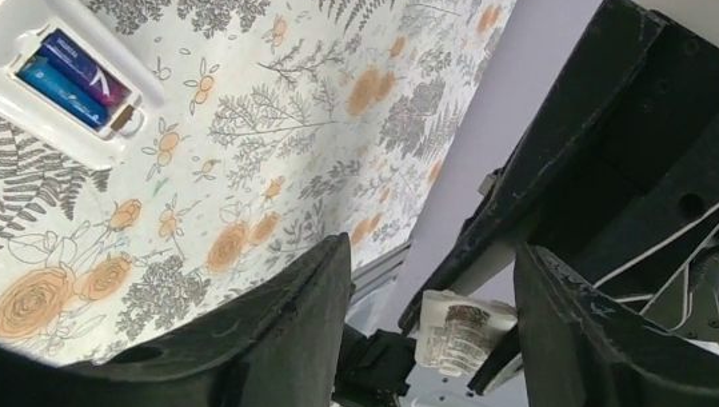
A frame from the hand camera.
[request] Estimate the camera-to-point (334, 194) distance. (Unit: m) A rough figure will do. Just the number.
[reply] 0.55
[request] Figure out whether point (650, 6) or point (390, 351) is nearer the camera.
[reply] point (650, 6)
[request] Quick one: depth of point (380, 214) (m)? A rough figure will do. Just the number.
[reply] 0.71
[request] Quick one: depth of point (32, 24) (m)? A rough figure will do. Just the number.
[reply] 0.20
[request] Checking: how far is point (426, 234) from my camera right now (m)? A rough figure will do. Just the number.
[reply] 0.91
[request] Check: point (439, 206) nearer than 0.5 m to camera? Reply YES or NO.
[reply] NO.
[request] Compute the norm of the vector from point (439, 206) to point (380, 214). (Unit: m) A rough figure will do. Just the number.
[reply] 0.20
